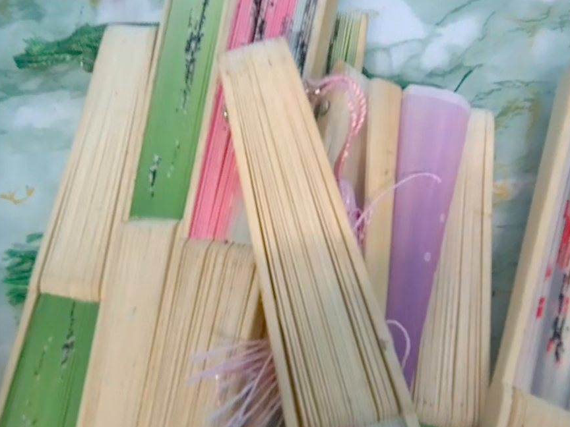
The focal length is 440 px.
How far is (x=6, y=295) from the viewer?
15.7 centimetres

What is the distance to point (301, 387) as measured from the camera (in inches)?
4.36

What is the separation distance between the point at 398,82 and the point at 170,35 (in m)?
0.09

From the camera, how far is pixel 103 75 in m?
0.17

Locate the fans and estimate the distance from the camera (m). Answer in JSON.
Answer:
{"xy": [299, 246], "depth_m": 0.129}

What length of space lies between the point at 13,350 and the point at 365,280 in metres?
0.12

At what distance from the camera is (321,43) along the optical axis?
17.0 cm

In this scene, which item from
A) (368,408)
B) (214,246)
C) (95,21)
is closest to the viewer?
(368,408)

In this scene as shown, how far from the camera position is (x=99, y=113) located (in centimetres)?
16.9

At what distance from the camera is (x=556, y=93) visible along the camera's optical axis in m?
0.18

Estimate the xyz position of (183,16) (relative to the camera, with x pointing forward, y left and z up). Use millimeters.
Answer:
(176, 40, 71)

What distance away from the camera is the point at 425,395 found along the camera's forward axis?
13.6 cm

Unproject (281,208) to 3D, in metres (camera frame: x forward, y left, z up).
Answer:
(0.134, 0.001, 0.001)

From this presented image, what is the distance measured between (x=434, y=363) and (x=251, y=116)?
0.09 metres

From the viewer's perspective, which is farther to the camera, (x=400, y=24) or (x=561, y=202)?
(x=400, y=24)

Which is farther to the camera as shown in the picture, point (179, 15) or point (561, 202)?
point (179, 15)

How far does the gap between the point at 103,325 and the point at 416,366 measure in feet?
0.33

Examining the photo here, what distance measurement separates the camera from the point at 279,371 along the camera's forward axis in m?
0.11
